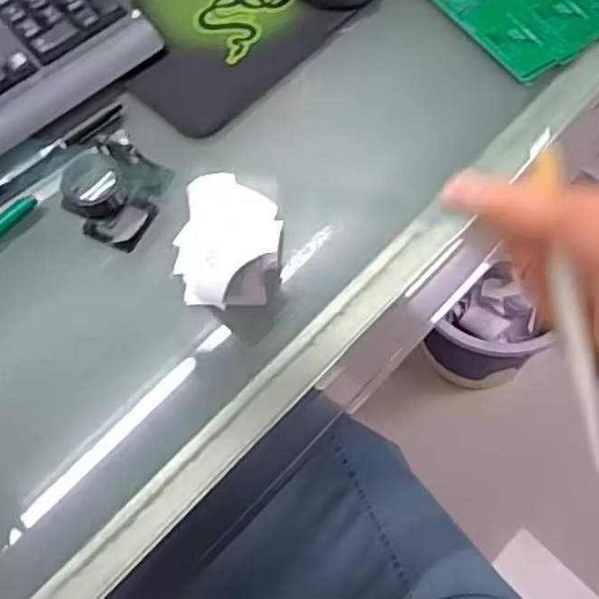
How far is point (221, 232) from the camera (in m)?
0.428
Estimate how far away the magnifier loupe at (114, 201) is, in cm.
44.4
